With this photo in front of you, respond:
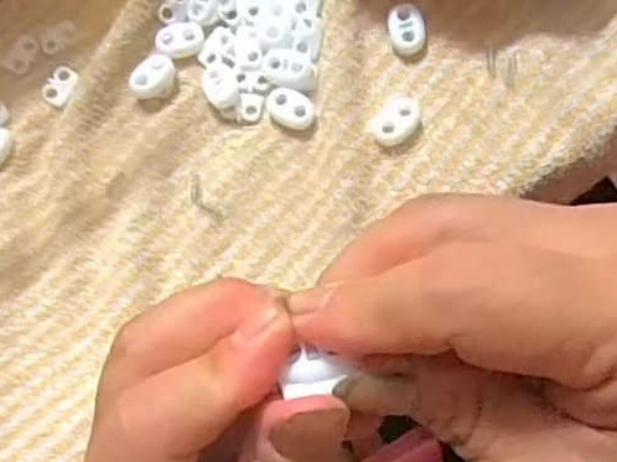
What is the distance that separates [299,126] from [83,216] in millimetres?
104

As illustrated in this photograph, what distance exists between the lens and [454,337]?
0.128 m

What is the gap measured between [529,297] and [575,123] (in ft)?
0.672

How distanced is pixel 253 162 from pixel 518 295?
0.203m

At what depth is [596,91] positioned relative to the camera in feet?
1.020

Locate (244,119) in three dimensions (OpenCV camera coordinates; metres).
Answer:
(-0.029, -0.049, 0.319)

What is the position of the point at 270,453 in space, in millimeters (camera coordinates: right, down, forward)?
(-9, 50, 153)

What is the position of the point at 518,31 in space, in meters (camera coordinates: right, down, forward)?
(0.091, -0.086, 0.322)

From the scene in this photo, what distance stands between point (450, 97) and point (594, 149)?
2.52 inches

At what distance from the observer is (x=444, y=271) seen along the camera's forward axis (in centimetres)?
13.0

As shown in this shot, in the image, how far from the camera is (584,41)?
318mm

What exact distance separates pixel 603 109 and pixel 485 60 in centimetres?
5.4

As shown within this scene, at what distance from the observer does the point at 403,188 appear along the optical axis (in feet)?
1.007

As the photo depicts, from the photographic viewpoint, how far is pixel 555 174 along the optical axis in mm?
307

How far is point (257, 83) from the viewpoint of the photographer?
32.1cm

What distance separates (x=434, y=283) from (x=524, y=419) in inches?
1.42

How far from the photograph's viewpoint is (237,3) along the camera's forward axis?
32.9 cm

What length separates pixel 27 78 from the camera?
0.332 metres
